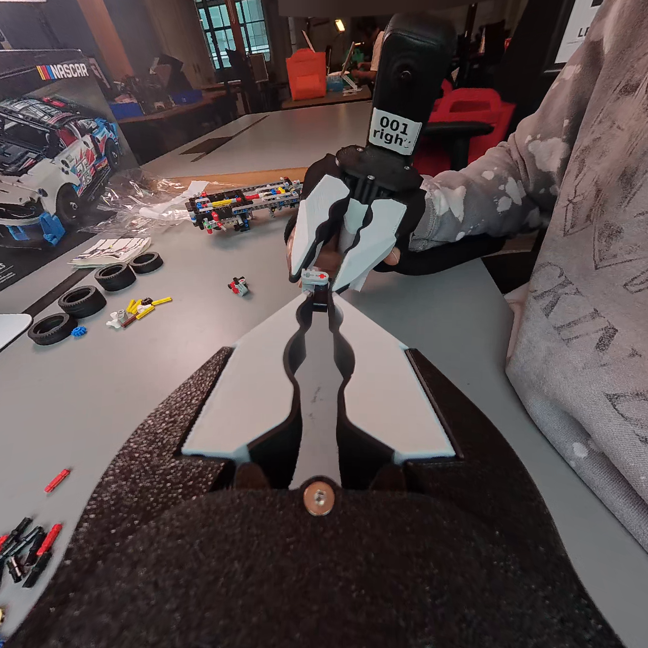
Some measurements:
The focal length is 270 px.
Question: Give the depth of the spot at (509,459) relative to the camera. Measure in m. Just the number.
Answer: 0.062

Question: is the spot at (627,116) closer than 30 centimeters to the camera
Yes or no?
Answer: yes

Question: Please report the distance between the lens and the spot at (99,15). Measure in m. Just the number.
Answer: 2.669

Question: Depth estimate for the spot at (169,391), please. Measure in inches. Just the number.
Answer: 9.9

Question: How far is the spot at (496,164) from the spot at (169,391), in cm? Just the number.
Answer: 43.8

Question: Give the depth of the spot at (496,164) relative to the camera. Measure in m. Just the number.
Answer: 0.326

